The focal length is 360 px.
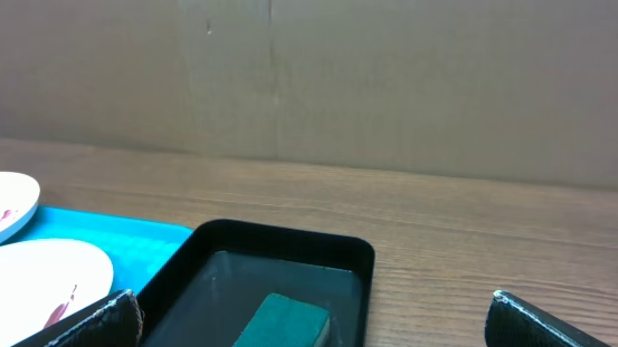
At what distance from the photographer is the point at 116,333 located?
85mm

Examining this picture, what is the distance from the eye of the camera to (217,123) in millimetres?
643

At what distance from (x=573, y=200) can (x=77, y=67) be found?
33.57 inches

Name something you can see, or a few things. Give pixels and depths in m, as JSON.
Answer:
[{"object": "sponge", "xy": [275, 335], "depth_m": 0.271}]

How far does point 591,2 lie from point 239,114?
0.52 metres

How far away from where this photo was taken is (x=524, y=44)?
1.605 feet

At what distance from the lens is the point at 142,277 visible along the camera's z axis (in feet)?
1.22

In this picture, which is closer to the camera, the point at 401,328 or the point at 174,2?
the point at 401,328

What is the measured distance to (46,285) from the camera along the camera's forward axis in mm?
354

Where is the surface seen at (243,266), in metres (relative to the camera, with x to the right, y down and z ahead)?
(-0.071, 0.100, 0.388)

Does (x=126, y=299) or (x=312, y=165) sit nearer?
(x=126, y=299)

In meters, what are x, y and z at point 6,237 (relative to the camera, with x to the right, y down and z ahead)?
(-0.338, 0.071, 0.401)

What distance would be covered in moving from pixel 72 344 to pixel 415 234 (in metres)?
0.42

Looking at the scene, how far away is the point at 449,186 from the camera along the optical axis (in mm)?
569

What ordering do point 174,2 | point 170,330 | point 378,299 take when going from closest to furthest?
1. point 170,330
2. point 378,299
3. point 174,2

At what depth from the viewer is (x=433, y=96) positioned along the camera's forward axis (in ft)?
1.79

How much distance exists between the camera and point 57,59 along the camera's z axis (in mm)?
658

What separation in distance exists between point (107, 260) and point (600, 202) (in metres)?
0.65
